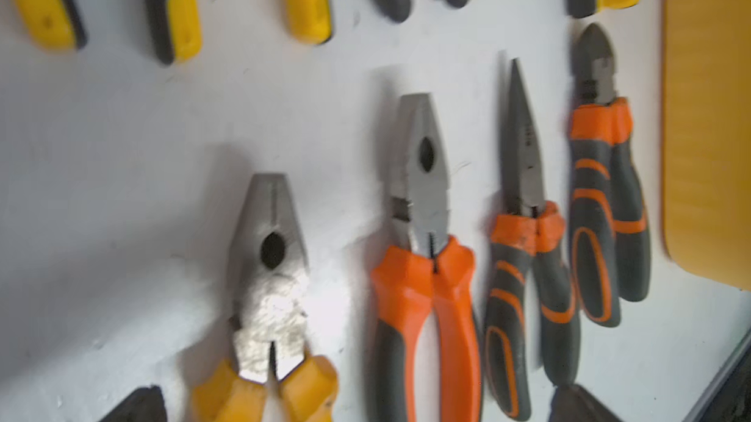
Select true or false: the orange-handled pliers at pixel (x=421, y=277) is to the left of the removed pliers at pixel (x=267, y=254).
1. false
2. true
1. false
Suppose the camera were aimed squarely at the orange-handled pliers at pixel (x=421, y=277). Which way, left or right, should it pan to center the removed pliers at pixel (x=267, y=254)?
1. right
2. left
2. left
